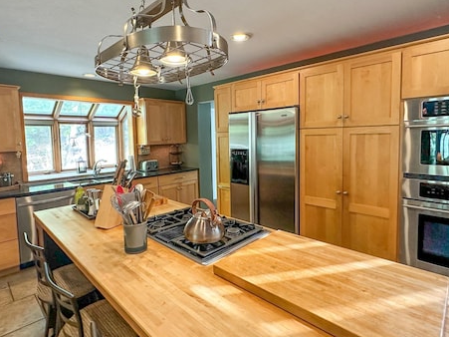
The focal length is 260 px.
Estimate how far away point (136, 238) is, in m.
1.430
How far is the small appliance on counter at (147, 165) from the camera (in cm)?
465.6
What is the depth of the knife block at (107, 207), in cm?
186.1
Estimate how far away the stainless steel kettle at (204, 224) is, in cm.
148.9
